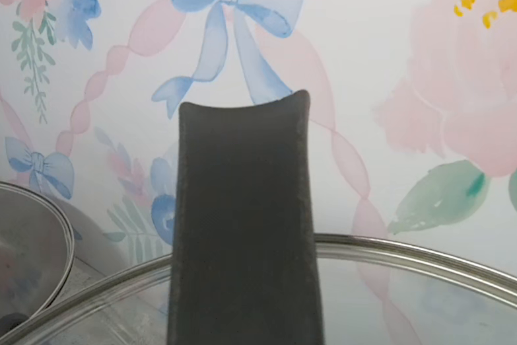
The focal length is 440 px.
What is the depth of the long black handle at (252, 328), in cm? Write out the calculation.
True size: about 3.2 cm
Endpoints: (167, 335), (323, 323)
Size in the image = sqrt((323 - 167)^2 + (335 - 323)^2) = 156 px
Depth = focal length * true size / size in the image = 440 * 3.2 / 156 = 9.0 cm
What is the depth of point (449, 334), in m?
0.401
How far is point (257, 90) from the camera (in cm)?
42.7
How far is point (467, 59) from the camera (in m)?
0.332
